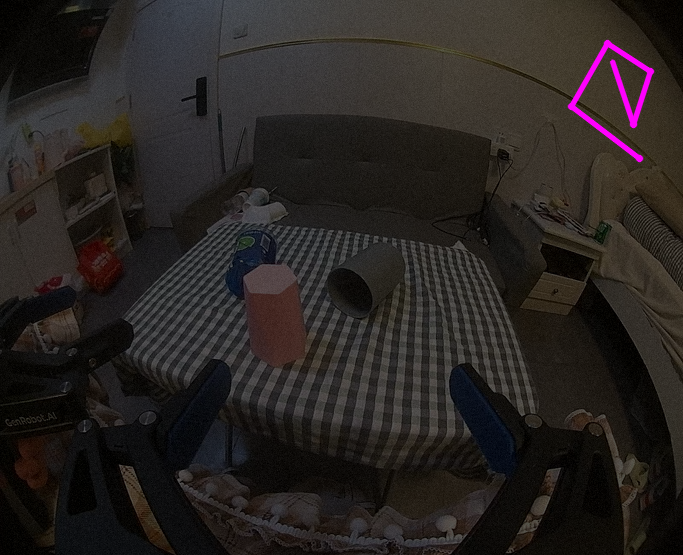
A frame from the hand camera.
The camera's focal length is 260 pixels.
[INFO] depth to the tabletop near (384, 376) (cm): 27.0
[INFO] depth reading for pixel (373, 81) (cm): 96.6
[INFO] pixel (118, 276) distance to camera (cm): 115.6
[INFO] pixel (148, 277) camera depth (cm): 121.3
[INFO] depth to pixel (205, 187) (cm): 100.1
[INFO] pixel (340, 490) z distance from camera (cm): 35.9
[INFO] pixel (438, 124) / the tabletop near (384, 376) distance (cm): 123.5
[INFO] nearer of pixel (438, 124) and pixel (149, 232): pixel (438, 124)
